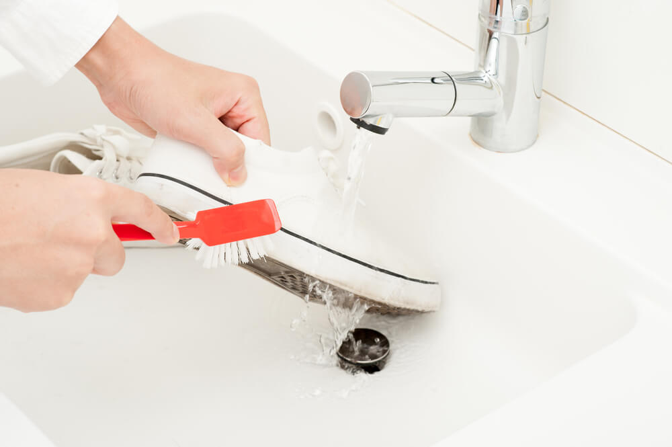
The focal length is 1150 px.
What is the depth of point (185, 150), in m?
0.86
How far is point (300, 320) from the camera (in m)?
1.01
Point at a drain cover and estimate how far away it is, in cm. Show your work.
Position in the image: (363, 351)
Endpoints: (339, 359), (389, 343)
Span in the image = sqrt((389 - 339)**2 + (359 - 343)**2) = 52 px
Real span ~ 4.5 cm
Distance from the camera = focal length * real span / span in the image = 1150 * 4.5 / 52 = 99.5 cm
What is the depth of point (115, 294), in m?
1.04
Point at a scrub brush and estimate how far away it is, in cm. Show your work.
Position in the image: (221, 232)
Endpoints: (120, 239), (280, 226)
Span in the image = sqrt((280 - 120)**2 + (239 - 226)**2) = 161 px
Real span ~ 11.5 cm
Distance from the camera = focal length * real span / span in the image = 1150 * 11.5 / 161 = 82.1 cm
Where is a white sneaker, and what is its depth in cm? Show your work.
Position in the image: (300, 218)
Endpoints: (152, 146), (437, 302)
Span in the image = sqrt((437 - 152)**2 + (302 - 146)**2) = 325 px
Real span ~ 25.5 cm
Distance from the camera = focal length * real span / span in the image = 1150 * 25.5 / 325 = 90.2 cm
